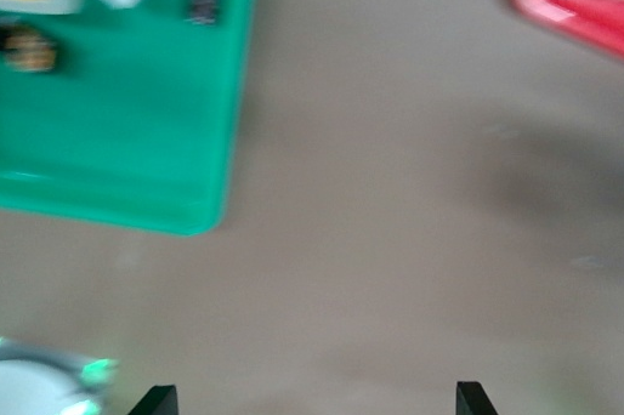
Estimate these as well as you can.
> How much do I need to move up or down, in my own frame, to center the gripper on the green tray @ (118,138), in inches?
4.4 up
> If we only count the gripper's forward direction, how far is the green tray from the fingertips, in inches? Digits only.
13.2
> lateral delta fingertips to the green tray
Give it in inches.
9.1 left
